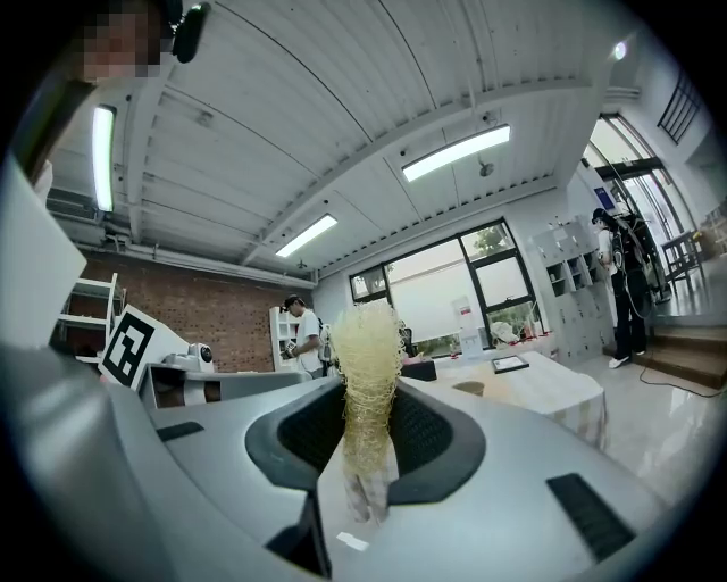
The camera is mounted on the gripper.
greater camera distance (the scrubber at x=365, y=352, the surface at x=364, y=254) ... surface at x=364, y=254
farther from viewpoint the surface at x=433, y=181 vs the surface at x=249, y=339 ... surface at x=249, y=339
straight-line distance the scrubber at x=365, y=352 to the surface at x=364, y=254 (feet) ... 12
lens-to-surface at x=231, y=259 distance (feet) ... 10
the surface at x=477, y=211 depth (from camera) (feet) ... 9
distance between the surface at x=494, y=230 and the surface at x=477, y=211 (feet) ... 2
